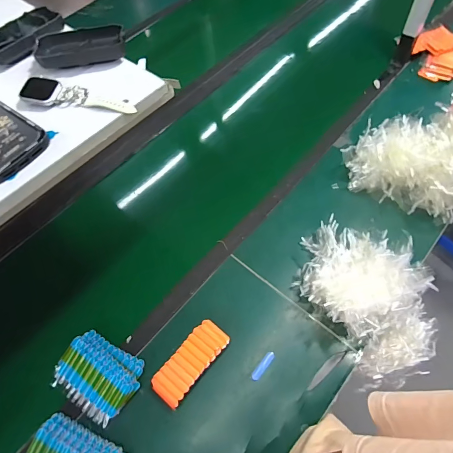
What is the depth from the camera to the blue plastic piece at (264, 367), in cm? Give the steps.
Edge pixels: (273, 352), (252, 380)
True size across the view: about 6.9 cm
Size in the image = sqrt((273 - 252)^2 + (380 - 352)^2) = 35 px
Focal length: about 330 px
Distance from the camera = focal length * true size / size in the image = 330 * 6.9 / 35 = 65.1 cm
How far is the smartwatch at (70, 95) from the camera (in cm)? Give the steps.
Edge pixels: (21, 89), (137, 110)
True size across the view: about 13.7 cm
Size in the image = sqrt((137 - 21)^2 + (110 - 89)^2) = 118 px
Distance from the camera = focal length * true size / size in the image = 330 * 13.7 / 118 = 38.3 cm
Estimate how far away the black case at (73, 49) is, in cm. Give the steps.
Edge pixels: (33, 54), (124, 42)
True size across the view: about 11.6 cm
Size in the image = sqrt((124 - 33)^2 + (54 - 42)^2) = 92 px
Distance from the camera = focal length * true size / size in the image = 330 * 11.6 / 92 = 41.6 cm
